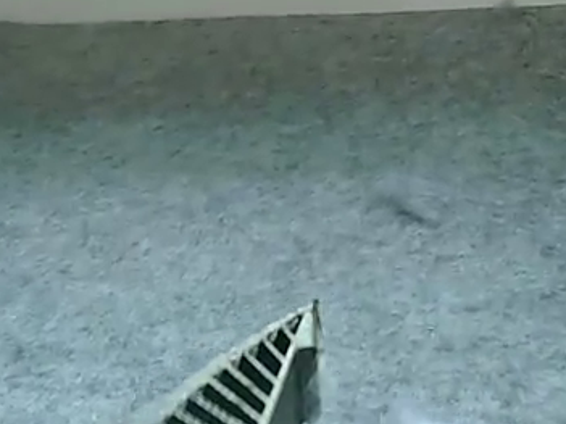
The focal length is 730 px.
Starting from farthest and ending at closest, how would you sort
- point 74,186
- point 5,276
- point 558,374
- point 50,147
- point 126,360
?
point 50,147
point 74,186
point 5,276
point 126,360
point 558,374

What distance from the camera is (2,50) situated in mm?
537

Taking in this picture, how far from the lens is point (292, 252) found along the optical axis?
13.14 inches

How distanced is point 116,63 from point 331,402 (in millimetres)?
306

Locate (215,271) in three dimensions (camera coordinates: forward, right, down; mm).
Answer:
(336, -31, 27)

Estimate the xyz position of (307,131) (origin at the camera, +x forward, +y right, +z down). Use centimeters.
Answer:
(39.8, 1.3, -4.4)

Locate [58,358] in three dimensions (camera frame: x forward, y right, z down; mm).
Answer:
(318, -95, 62)

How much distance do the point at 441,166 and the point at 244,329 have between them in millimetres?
128

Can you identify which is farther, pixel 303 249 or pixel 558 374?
pixel 303 249

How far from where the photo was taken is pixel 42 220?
1.277ft

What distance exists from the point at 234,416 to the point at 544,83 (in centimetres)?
33.1

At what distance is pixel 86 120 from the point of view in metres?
0.451

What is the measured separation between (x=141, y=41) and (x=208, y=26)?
0.047 m

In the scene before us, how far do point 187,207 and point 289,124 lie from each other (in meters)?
0.077

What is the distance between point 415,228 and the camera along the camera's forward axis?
328mm

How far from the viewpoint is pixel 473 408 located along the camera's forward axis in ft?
0.844

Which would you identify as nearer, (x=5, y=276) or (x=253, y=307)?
(x=253, y=307)

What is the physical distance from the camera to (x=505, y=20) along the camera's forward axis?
43.8 cm

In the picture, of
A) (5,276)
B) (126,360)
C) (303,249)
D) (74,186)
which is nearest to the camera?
(126,360)

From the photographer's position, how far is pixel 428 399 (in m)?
0.264

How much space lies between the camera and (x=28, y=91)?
1.606 feet

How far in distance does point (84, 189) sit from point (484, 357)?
0.234m

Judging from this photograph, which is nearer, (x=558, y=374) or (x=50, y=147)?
(x=558, y=374)
